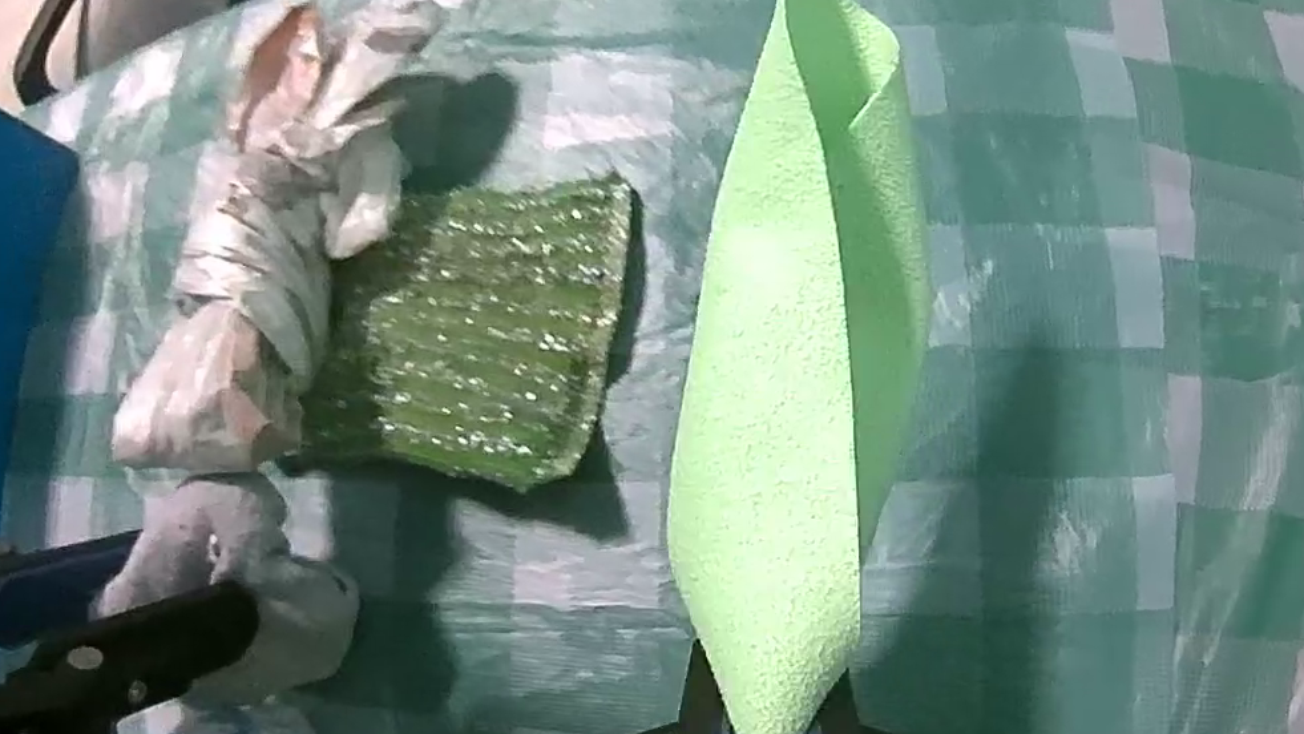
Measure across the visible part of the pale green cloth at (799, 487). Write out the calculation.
Real size ≈ 2.9 cm
Opposite edges: (672, 467), (883, 501)
Size in pixels = √((883 - 672)² + (501 - 467)²) = 214 px
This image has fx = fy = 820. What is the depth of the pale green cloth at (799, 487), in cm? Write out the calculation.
Depth = focal length × real size / size in pixels = 820 × 2.9 / 214 = 11.1 cm
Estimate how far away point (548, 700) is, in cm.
18.5
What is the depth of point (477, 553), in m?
0.192
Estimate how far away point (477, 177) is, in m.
0.208
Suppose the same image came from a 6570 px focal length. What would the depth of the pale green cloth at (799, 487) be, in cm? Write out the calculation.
Depth = focal length × real size / size in pixels = 6570 × 2.9 / 214 = 89.0 cm
